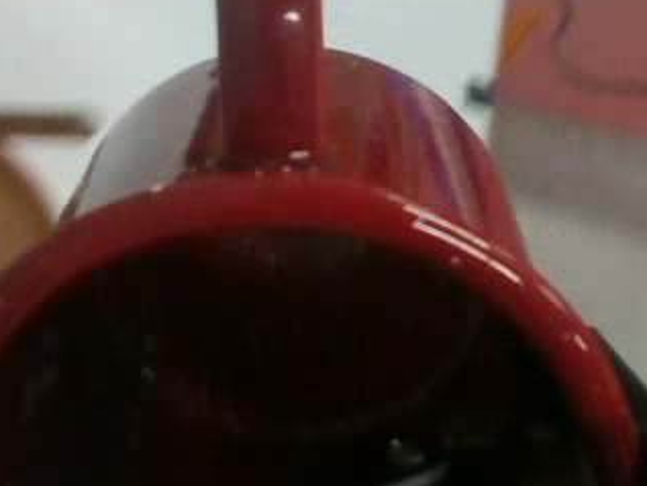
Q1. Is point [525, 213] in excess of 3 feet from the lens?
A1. Yes

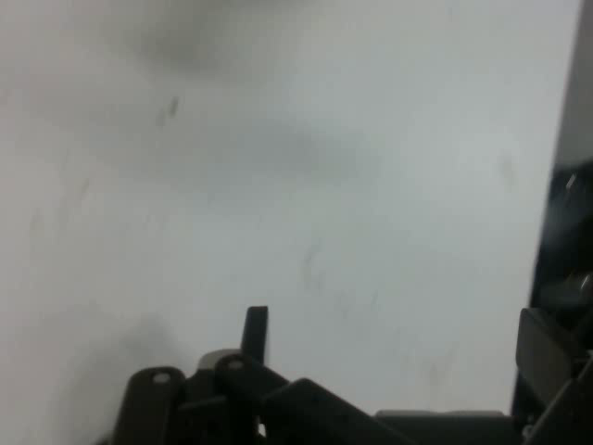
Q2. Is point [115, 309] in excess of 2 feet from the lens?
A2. No

